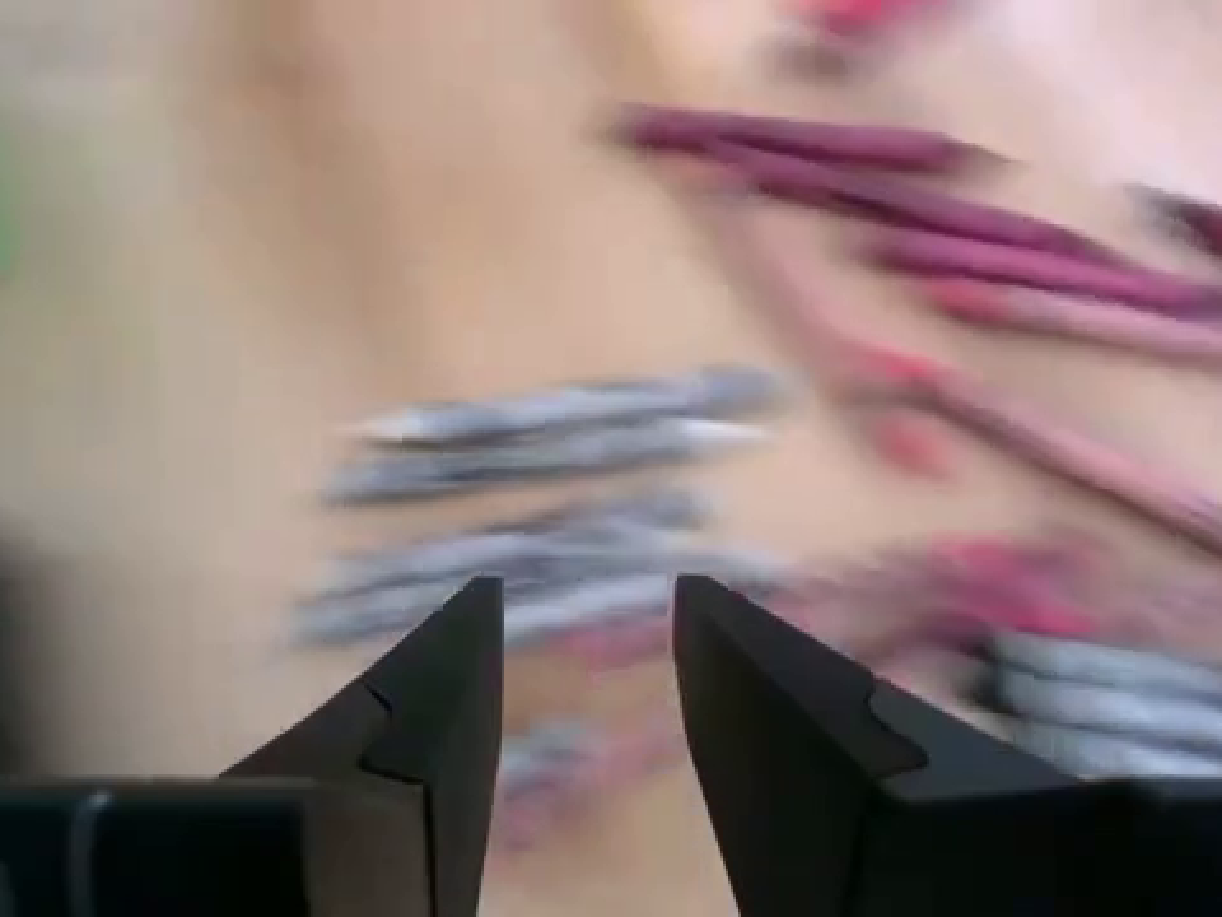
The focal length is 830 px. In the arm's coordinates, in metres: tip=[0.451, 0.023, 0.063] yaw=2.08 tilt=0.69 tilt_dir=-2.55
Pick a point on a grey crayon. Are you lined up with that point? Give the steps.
Grey crayon: at (719, 390)
Going straight down, the gripper lands at: (597, 654)
Offset right in the picture ≈ 0.028 m
Offset up in the picture ≈ 0.056 m
Picture right, in the arm's axes = (cos(yaw), sin(yaw)) = (cos(2.08), sin(2.08)) = (-0.487, 0.873)
Picture up, in the arm's axes = (-sin(yaw), cos(yaw)) = (-0.873, -0.487)
Move = offset right × picture right + offset up × picture up = 0.028 × (-0.487, 0.873) + 0.056 × (-0.873, -0.487) = (-0.063, -0.003) m
Goal = tip + move = (0.451, 0.023) + (-0.063, -0.003) = (0.388, 0.020) m
Length of the move = √((-0.063)² + (-0.003)²) = 0.063 m
Lined up (within 0.02 m)? 0.063 ≥ 0.02, so no
